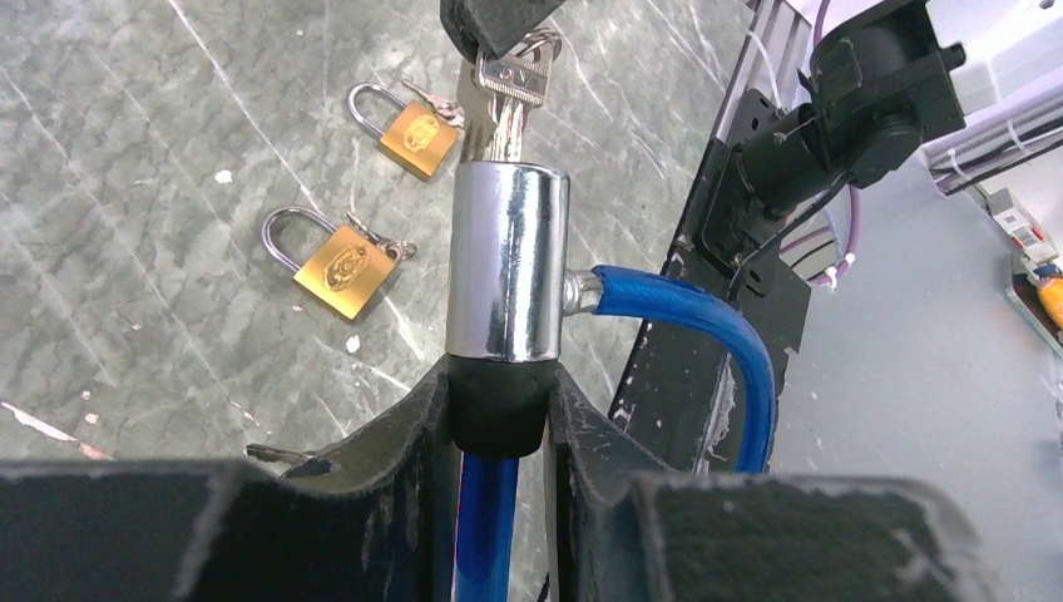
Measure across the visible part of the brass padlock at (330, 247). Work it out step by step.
Physical size ≈ 6.0 cm
Opposite edges: (276, 210), (382, 283)
Size in pixels = √((382 - 276)² + (283 - 210)²) = 129 px
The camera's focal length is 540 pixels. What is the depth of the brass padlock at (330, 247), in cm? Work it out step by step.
Distance from the camera = focal length · physical size / size in pixels = 540 · 6.0 / 129 = 25.1 cm
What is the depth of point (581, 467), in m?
0.08
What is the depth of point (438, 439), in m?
0.10
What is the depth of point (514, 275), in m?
0.11
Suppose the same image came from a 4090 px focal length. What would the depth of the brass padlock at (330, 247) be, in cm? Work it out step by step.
Distance from the camera = focal length · physical size / size in pixels = 4090 · 6.0 / 129 = 190.2 cm
